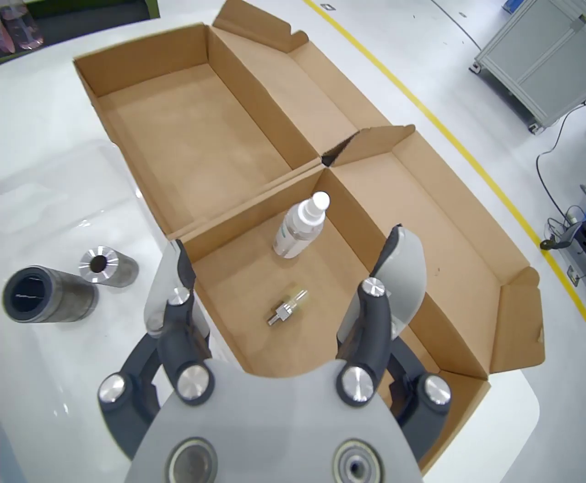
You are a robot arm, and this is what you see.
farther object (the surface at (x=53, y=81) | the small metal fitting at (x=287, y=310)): surface at (x=53, y=81)
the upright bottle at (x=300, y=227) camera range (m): 0.209
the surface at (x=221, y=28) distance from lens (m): 0.354
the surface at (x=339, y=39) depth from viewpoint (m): 1.622
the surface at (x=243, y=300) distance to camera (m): 0.276
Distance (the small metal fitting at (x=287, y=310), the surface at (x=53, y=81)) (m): 0.543
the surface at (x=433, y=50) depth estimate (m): 1.941
